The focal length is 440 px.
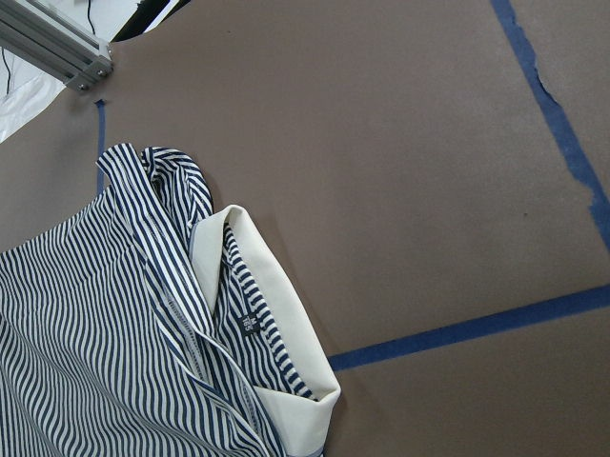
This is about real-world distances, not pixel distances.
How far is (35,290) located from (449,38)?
456 millimetres

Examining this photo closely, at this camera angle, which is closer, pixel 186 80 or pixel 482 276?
pixel 482 276

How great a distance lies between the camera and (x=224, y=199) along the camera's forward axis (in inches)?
14.58

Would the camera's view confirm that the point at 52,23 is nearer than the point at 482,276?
No

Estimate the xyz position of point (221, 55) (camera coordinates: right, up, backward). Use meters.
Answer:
(-0.082, 0.166, -0.425)

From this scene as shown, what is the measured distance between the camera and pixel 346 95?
33.4 centimetres

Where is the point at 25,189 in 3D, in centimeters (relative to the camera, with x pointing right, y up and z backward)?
(-35.0, 4.6, -54.8)

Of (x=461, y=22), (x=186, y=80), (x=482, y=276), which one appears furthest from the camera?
(x=186, y=80)

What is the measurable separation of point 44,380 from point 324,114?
1.200 feet

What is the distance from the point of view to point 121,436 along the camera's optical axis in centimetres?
34.6

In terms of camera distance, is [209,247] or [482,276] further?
[209,247]

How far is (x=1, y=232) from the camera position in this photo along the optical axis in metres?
0.548

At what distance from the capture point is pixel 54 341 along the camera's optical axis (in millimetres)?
410

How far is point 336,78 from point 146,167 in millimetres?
188

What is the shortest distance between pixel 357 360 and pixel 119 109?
38.6cm

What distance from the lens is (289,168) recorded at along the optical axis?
342 millimetres

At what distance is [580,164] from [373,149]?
12.5 centimetres

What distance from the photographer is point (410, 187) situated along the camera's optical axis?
28.5 centimetres

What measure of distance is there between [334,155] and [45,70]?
376 millimetres

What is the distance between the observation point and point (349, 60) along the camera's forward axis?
0.342 m

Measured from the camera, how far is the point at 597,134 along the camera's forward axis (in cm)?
23.8

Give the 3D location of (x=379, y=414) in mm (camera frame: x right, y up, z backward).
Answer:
(42, -108, -254)

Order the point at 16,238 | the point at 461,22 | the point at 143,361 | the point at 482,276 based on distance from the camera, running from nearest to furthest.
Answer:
the point at 482,276 → the point at 461,22 → the point at 143,361 → the point at 16,238
